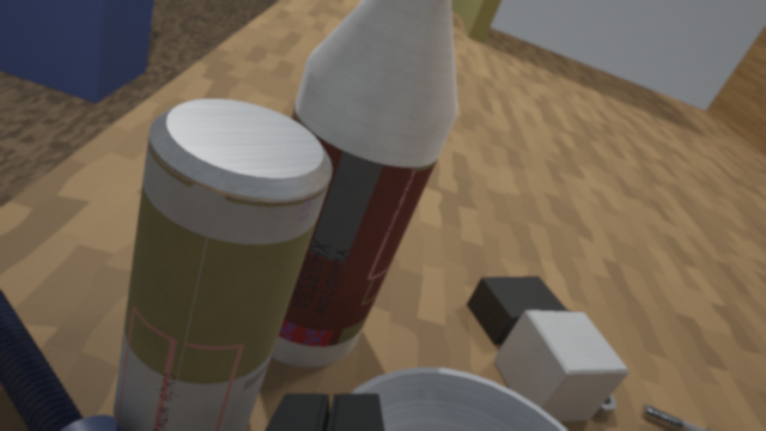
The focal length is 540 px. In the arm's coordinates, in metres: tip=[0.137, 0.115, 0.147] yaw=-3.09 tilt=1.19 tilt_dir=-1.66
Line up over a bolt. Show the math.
Bolt: pixel (38, 382)
Spot straight below the gripper: below the picture
Error right in the picture ≈ -0.087 m
Error up in the picture ≈ 0.068 m
Picture right, in the arm's axes = (cos(yaw), sin(yaw)) = (cos(-3.09), sin(-3.09)) = (-0.999, -0.052)
Picture up, in the arm's axes = (-sin(yaw), cos(yaw)) = (0.052, -0.999)
Move = error right · picture right + error up · picture up = -0.087 · (-0.999, -0.052) + 0.068 · (0.052, -0.999) = (0.090, -0.063) m
Goal = tip + move = (0.137, 0.115) + (0.090, -0.063) = (0.227, 0.052) m
Distance to move = √(0.090² + (-0.063)²) = 0.110 m
Lined up before moving (within 0.02 m)? 0.110 ≥ 0.02, so no
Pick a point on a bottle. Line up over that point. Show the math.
Bottle: pixel (377, 159)
Spot straight below the gripper: below the picture
Error right in the picture ≈ 0.008 m
Error up in the picture ≈ 0.122 m
Picture right, in the arm's axes = (cos(yaw), sin(yaw)) = (cos(-3.09), sin(-3.09)) = (-0.999, -0.052)
Picture up, in the arm's axes = (-sin(yaw), cos(yaw)) = (0.052, -0.999)
Move = error right · picture right + error up · picture up = 0.008 · (-0.999, -0.052) + 0.122 · (0.052, -0.999) = (-0.002, -0.122) m
Goal = tip + move = (0.137, 0.115) + (-0.002, -0.122) = (0.135, -0.007) m
Distance to move = √((-0.002)² + (-0.122)²) = 0.122 m
Lined up before moving (within 0.02 m)? 0.122 ≥ 0.02, so no
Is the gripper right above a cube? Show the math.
Cube: pixel (560, 364)
Spot straight below the gripper: below the picture
Error right in the picture ≈ 0.132 m
Error up in the picture ≈ 0.124 m
Picture right, in the arm's axes = (cos(yaw), sin(yaw)) = (cos(-3.09), sin(-3.09)) = (-0.999, -0.052)
Picture up, in the arm's axes = (-sin(yaw), cos(yaw)) = (0.052, -0.999)
Move = error right · picture right + error up · picture up = 0.132 · (-0.999, -0.052) + 0.124 · (0.052, -0.999) = (-0.125, -0.131) m
Goal = tip + move = (0.137, 0.115) + (-0.125, -0.131) = (0.012, -0.016) m
Distance to move = √((-0.125)² + (-0.131)²) = 0.181 m
Lined up (within 0.02 m)? 0.181 ≥ 0.02, so no
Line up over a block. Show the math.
Block: pixel (509, 303)
Spot straight below the gripper: below the picture
Error right in the picture ≈ 0.125 m
Error up in the picture ≈ 0.187 m
Picture right, in the arm's axes = (cos(yaw), sin(yaw)) = (cos(-3.09), sin(-3.09)) = (-0.999, -0.052)
Picture up, in the arm's axes = (-sin(yaw), cos(yaw)) = (0.052, -0.999)
Move = error right · picture right + error up · picture up = 0.125 · (-0.999, -0.052) + 0.187 · (0.052, -0.999) = (-0.115, -0.193) m
Goal = tip + move = (0.137, 0.115) + (-0.115, -0.193) = (0.022, -0.078) m
Distance to move = √((-0.115)² + (-0.193)²) = 0.225 m
Lined up before moving (within 0.02 m)? 0.225 ≥ 0.02, so no
